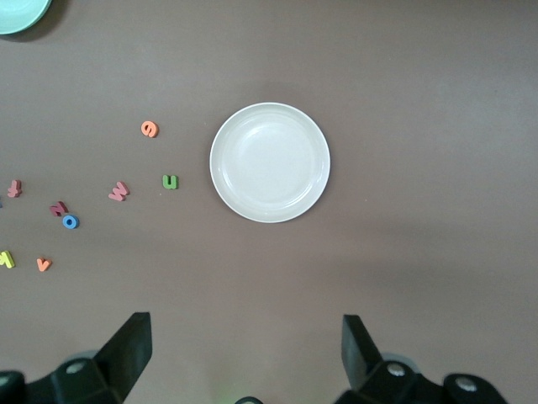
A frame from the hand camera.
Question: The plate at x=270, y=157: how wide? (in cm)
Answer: 19.8 centimetres wide.

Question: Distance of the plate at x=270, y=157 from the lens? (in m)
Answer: I'd estimate 0.555 metres.

